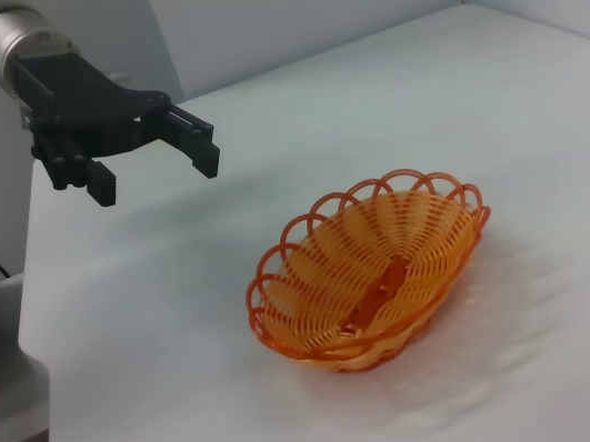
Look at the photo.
Operator: Give me the depth of the surface at [321, 294]. Roughly is fine.
Robot: That's 18 inches.
Operator: Give me the depth of the surface at [390, 2]. Roughly is fine.
Robot: That's 37 inches.
Operator: Give me the depth of the surface at [498, 157]. Roughly is fine.
Robot: That's 23 inches.
Operator: Give me the depth of the surface at [362, 214]. Roughly is fine.
Robot: That's 19 inches.
Operator: Give me the depth of the surface at [168, 191]. Roughly is fine.
Robot: That's 27 inches.
Operator: Give me the depth of the surface at [485, 116]. Roughly is fine.
Robot: That's 26 inches.
Operator: Say the depth of the surface at [110, 269]. Roughly is fine.
Robot: About 23 inches from the camera.
